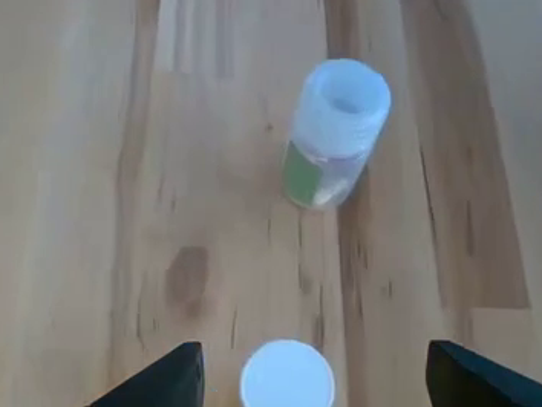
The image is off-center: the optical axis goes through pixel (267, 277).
> Find x, y, z, in cm, such that the bottle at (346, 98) is at the fingertip point plus (x, y, z) along the camera axes x right, y down, z forward.
(1.5, -8.1, 6.6)
